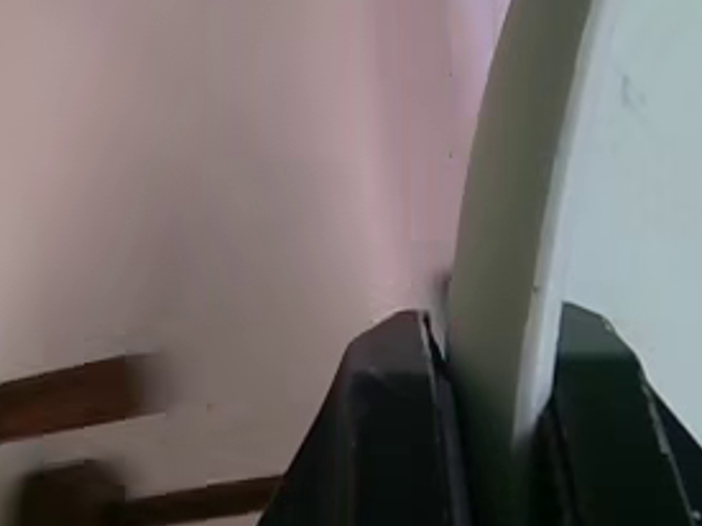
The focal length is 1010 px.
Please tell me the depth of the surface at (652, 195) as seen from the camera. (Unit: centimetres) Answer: 12.7 cm.
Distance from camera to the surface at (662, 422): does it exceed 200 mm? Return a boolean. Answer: false
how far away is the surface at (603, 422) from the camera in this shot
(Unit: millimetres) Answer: It's 70 mm away.
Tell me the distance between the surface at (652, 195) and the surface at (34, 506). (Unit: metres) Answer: Straight line: 0.157 m.
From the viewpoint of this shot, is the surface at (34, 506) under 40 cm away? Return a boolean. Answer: true
